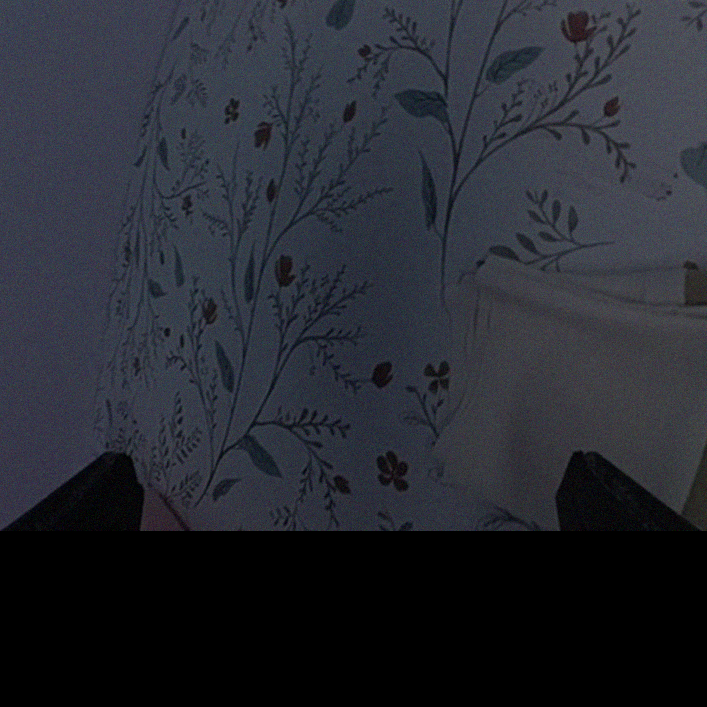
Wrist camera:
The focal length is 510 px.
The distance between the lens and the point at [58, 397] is 428 mm.
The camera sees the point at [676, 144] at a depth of 122 mm.
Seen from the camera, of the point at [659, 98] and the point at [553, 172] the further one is the point at [553, 172].
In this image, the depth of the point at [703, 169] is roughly 117 mm.
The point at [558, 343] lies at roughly 146 mm from the camera.
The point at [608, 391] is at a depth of 133 mm.
